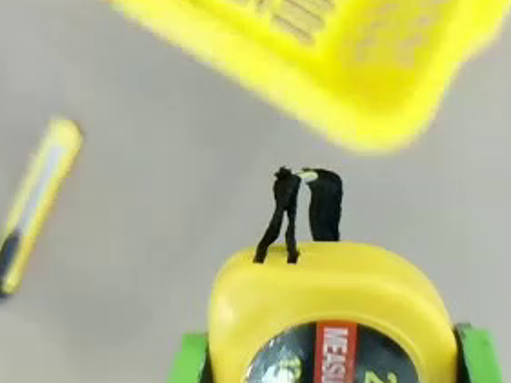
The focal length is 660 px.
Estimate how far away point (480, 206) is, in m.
0.48
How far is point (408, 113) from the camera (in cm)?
27.0
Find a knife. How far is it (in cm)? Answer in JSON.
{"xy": [24, 211], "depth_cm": 43.1}
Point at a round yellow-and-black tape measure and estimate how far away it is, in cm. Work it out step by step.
Location: (328, 371)
Edge pixels: (211, 361), (455, 361)
Size in pixels = 455 - 211 = 244 px
True size ≈ 4.9 cm
Depth = focal length · true size / size in pixels = 660 · 4.9 / 244 = 13.3 cm
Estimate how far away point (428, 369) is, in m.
0.13
